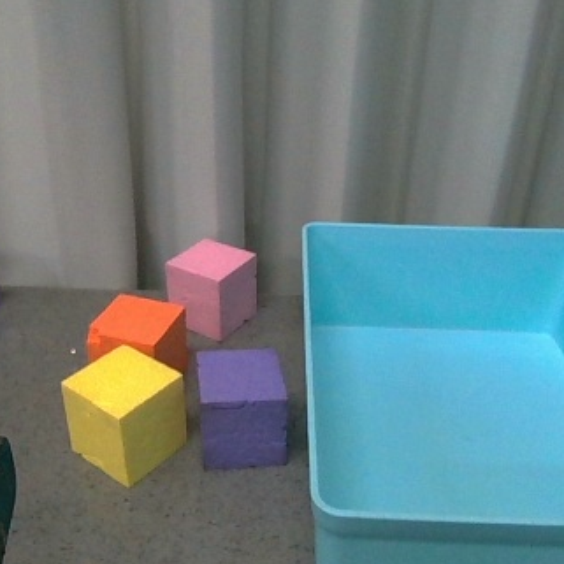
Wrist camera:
(1) After going 20 in forward, am I still short of the block near 127,415? Return a boolean.
Solution: false
(2) Should you shift left or right to be lined up with the block near 127,415?
Solution: left
